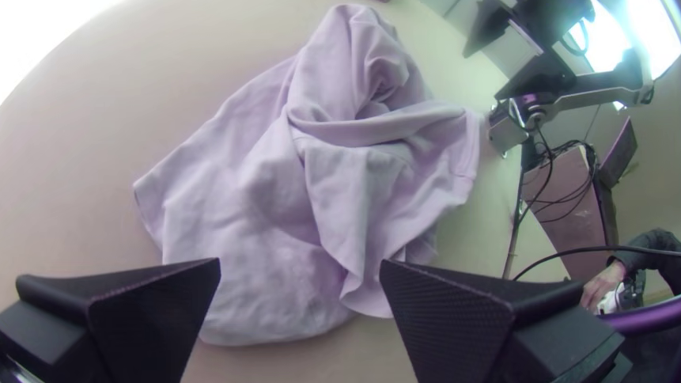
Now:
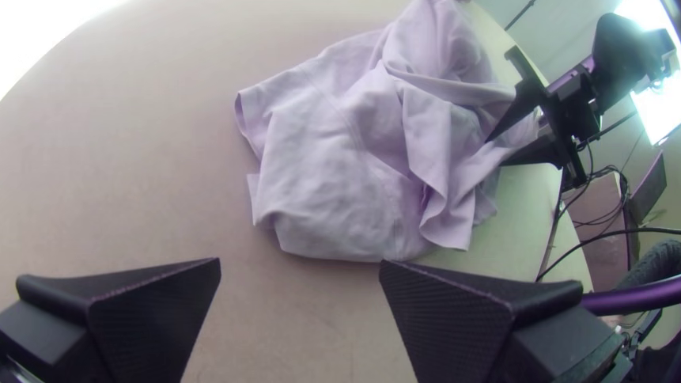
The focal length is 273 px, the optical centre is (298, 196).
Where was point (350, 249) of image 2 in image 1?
[266, 337]
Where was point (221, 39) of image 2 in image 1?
[118, 112]
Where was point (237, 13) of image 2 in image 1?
[134, 72]
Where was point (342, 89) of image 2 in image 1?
[242, 155]
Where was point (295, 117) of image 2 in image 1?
[188, 210]
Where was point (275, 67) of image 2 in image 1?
[173, 137]
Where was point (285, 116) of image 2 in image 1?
[177, 212]
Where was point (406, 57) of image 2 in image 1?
[315, 97]
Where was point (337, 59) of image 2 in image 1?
[238, 113]
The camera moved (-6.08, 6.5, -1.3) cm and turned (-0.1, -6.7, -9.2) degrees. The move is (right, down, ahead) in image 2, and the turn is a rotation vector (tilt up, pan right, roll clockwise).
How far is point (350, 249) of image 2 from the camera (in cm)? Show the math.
In image 1: (266, 337)
Lens distortion: too large to triangulate
Depth by eye: about 21.0 cm
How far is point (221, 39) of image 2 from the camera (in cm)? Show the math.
In image 1: (118, 112)
Lens distortion: too large to triangulate
Depth by eye: about 27.9 cm
